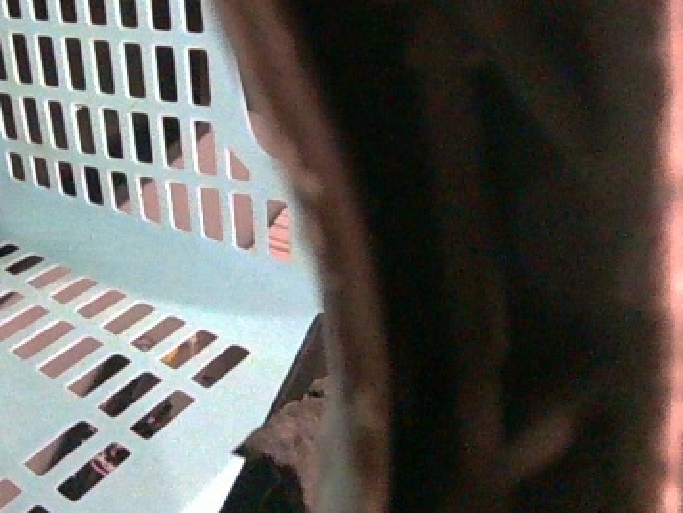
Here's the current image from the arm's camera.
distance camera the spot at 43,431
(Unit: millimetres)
241mm
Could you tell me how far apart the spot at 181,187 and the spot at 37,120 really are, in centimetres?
7.2cm
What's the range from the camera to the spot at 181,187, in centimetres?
29.7cm
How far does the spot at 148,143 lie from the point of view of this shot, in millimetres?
293mm
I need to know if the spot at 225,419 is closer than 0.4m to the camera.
yes
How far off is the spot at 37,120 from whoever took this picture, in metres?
0.309m
